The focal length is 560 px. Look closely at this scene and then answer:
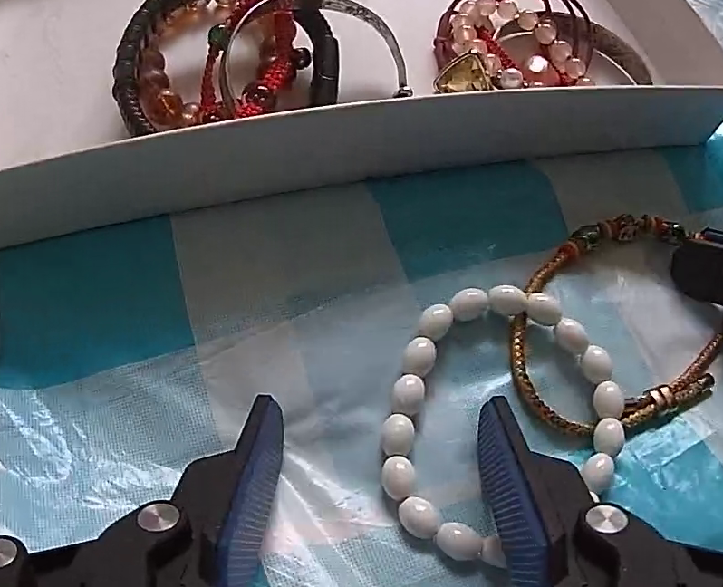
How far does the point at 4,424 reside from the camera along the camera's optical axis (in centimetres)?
11.3

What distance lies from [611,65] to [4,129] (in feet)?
0.764

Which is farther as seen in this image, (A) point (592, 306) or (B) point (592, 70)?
(B) point (592, 70)

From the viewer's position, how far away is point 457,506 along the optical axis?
0.117 m

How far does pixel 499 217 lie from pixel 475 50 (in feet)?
0.205

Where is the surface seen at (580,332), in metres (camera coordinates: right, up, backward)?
(0.056, -0.010, -0.135)

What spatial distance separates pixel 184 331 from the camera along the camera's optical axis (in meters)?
0.134

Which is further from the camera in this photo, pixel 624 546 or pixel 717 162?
pixel 717 162

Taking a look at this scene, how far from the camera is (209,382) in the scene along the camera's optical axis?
128 mm

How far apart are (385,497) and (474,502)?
20 millimetres

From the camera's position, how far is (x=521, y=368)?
0.134m

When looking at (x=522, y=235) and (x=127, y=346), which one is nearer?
(x=127, y=346)

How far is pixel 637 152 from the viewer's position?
0.582ft

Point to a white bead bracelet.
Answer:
(433, 406)

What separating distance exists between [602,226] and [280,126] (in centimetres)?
9.8

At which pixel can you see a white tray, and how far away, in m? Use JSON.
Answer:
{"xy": [288, 170], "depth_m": 0.147}

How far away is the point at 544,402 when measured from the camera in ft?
0.423

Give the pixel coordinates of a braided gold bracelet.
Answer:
[561, 396]

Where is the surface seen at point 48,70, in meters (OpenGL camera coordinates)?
(-0.118, 0.082, -0.173)

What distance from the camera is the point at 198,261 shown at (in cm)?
14.3
